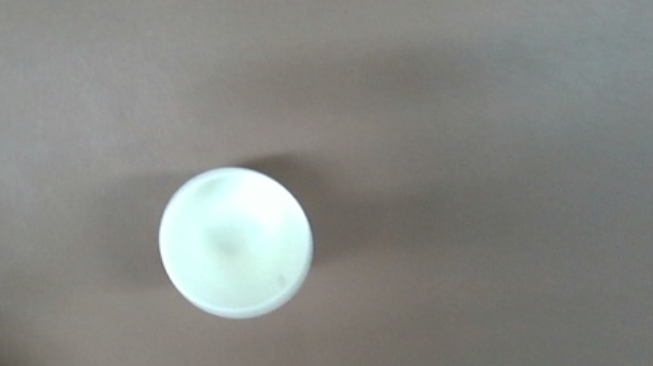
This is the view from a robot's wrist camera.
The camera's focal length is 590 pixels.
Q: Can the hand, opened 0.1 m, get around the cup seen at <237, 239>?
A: yes
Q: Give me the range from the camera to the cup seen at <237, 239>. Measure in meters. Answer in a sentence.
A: Relative to the camera, the cup seen at <237, 239> sits at a depth of 0.299 m.
